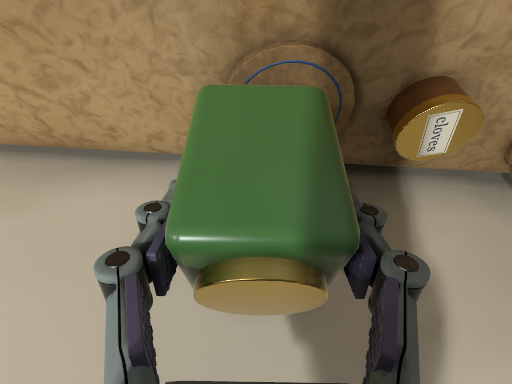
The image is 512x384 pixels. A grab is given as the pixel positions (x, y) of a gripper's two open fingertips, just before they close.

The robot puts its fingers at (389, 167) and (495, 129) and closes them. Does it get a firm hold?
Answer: No

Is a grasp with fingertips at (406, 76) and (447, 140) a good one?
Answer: Yes

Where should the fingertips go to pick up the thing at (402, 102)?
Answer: [[375, 139], [486, 81]]

